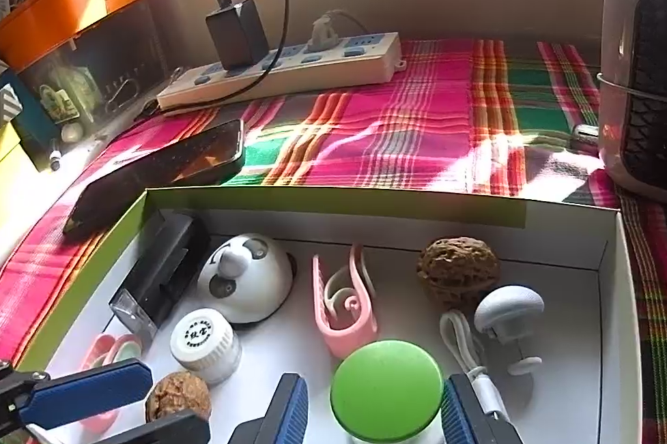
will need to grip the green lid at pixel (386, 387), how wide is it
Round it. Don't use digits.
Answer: Three centimetres
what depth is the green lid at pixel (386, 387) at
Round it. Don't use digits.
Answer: Eleven centimetres
